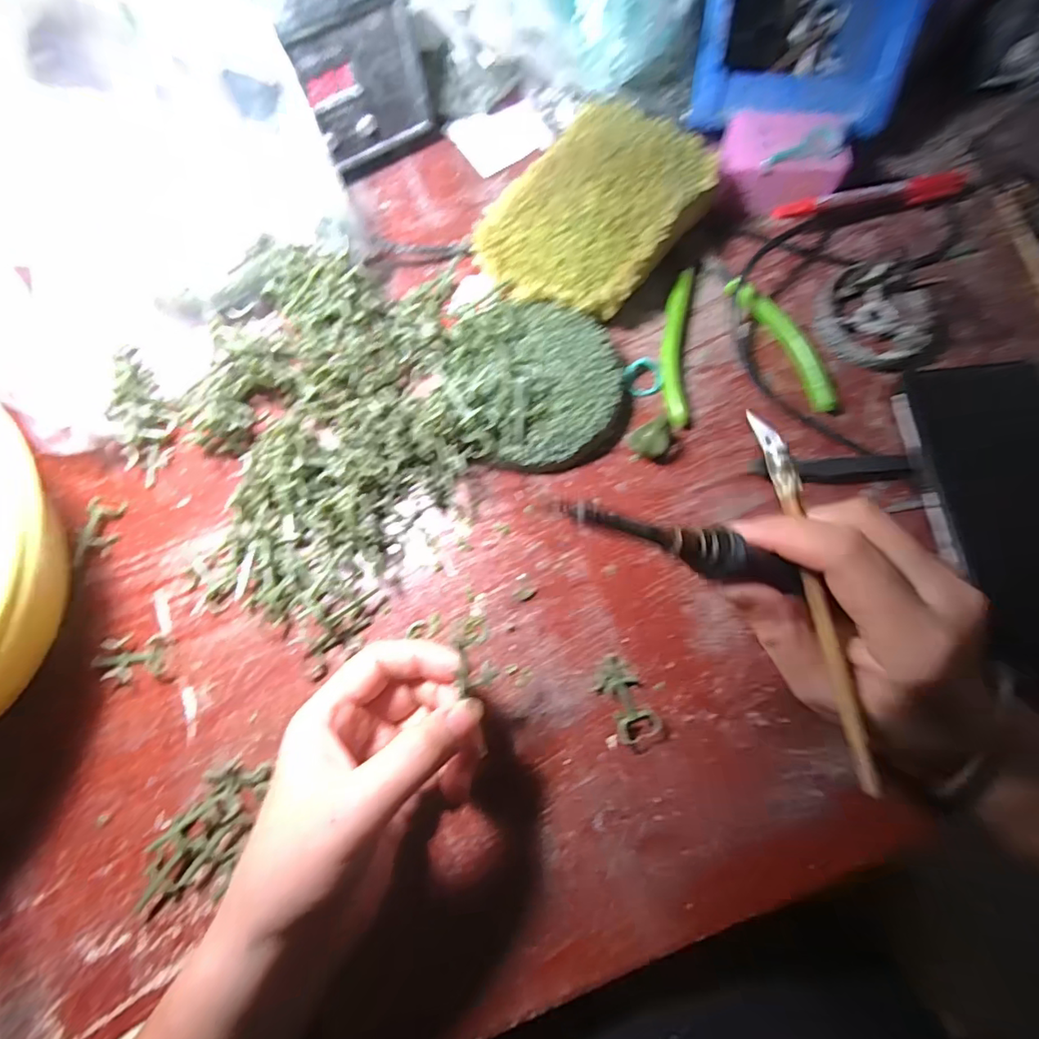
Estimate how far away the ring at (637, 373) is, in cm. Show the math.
Endpoints: (642, 357), (642, 397)
Actual span: about 2.5 cm
Apparent span = 397 - 357 = 40 px
Focal length: about 530 px
Distance = focal length * actual span / apparent span = 530 * 2.5 / 40 = 33.1 cm
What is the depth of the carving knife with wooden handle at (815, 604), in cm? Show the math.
Endpoints: (765, 421), (880, 796)
Actual span: about 16.0 cm
Apparent span = sqrt((880 - 765)^2 + (796 - 421)^2) = 392 px
Distance = focal length * actual span / apparent span = 530 * 16.0 / 392 = 21.6 cm
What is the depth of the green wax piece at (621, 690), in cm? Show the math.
Endpoints: (600, 663), (646, 748)
Actual span: about 5.0 cm
Apparent span = sqrt((646 - 600)^2 + (748 - 663)^2) = 97 px
Distance = focal length * actual span / apparent span = 530 * 5.0 / 97 = 27.3 cm
